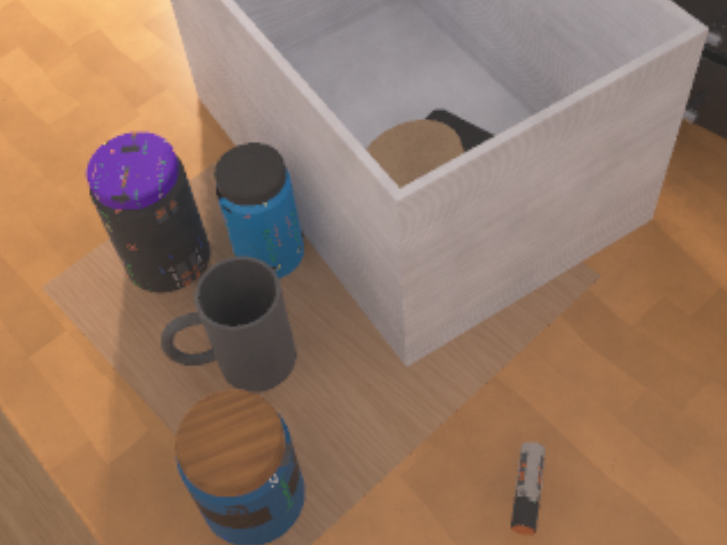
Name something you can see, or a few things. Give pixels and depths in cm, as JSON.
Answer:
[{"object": "battery", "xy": [527, 488], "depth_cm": 71.3}, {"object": "jar", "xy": [148, 210], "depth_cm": 75.4}, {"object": "mug", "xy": [238, 302], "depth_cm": 78.8}]

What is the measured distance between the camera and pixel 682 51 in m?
0.681

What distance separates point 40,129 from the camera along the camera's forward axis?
972 mm

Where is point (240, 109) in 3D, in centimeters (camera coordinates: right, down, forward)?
(-11.0, -14.5, 85.1)

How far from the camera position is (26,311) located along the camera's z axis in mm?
849

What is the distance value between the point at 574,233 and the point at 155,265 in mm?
347

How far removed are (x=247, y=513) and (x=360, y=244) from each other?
8.45 inches

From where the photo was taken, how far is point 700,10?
0.813 meters

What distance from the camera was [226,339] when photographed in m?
0.720

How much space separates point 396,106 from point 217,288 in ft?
0.989

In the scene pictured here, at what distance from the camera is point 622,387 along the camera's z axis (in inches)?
30.45

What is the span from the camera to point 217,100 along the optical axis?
0.913 metres

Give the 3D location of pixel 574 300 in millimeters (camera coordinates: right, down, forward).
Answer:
(176, 23, 820)

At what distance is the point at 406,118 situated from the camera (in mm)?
943
